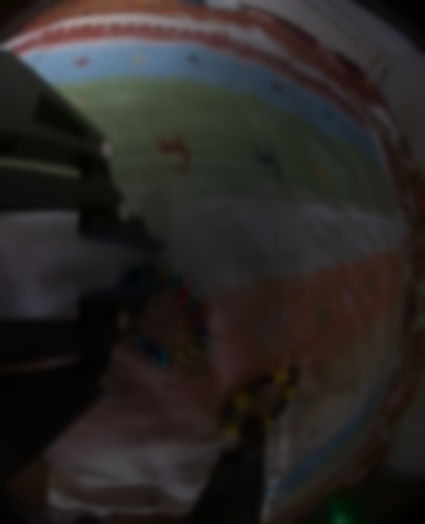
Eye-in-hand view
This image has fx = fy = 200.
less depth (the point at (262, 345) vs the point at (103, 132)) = point at (103, 132)
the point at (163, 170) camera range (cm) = 11.6
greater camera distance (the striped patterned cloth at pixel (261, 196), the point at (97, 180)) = striped patterned cloth at pixel (261, 196)
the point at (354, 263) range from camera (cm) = 20.2
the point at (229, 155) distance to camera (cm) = 13.5
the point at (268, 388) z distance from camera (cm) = 14.9
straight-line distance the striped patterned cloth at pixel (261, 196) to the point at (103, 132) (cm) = 12.6
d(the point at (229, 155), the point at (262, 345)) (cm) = 14.8
